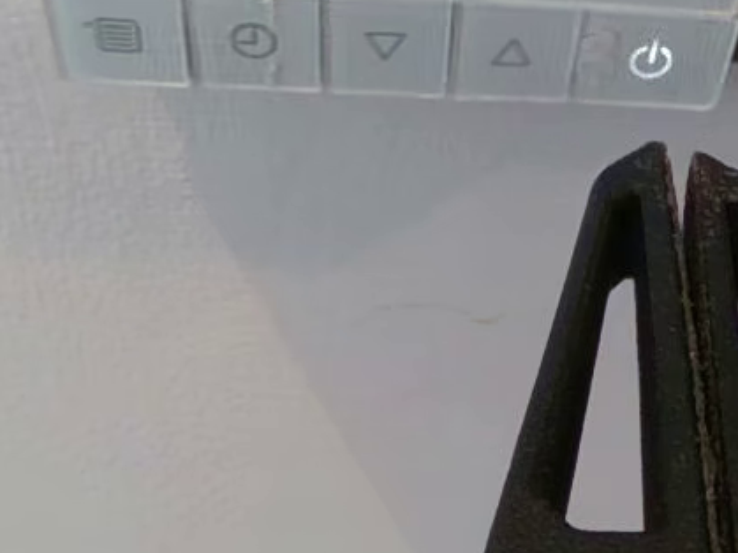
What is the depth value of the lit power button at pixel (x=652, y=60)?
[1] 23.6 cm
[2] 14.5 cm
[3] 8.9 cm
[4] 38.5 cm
2
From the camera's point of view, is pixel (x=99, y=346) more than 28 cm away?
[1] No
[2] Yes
1
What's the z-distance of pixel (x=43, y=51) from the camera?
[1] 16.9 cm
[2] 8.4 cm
1
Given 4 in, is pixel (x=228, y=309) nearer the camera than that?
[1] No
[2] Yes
1
